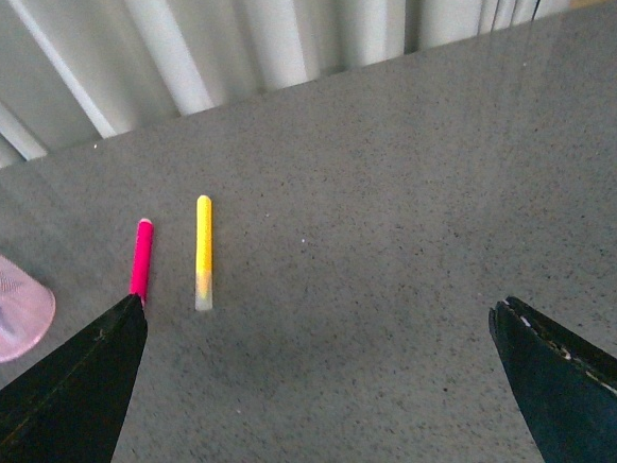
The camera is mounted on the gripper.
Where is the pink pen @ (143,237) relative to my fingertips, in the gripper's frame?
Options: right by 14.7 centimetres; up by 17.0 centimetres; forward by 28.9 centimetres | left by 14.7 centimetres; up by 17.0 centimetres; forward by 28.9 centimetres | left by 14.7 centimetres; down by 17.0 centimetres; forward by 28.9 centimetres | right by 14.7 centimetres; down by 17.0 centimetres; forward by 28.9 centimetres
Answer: left by 14.7 centimetres; down by 17.0 centimetres; forward by 28.9 centimetres
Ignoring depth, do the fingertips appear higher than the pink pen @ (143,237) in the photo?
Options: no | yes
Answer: no
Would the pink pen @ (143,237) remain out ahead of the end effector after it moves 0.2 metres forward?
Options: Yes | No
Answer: Yes
